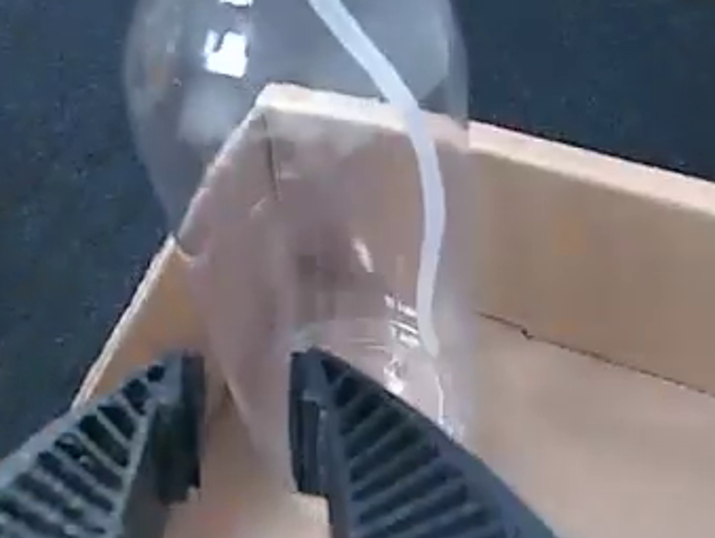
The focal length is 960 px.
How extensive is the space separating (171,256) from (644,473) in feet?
0.30

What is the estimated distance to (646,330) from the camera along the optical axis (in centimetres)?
17.1

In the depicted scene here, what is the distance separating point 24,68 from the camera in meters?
0.23

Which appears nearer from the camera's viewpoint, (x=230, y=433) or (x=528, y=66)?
(x=230, y=433)

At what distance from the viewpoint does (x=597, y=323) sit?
17.6 centimetres

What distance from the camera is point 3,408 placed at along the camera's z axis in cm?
18.9

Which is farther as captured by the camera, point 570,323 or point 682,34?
point 682,34

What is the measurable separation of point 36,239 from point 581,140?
120mm

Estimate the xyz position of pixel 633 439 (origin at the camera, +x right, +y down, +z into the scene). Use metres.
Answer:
(0.050, 0.031, 0.182)

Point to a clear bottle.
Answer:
(304, 138)

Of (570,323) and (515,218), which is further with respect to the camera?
(570,323)

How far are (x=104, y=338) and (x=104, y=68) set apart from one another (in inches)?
2.75

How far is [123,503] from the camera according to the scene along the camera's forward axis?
0.10 m

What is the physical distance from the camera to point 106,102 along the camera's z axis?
8.64 inches

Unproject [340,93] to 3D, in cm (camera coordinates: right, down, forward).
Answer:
(-0.2, -1.8, 9.8)

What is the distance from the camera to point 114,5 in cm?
23.2

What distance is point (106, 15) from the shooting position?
0.23m

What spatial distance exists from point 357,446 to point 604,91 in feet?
0.43
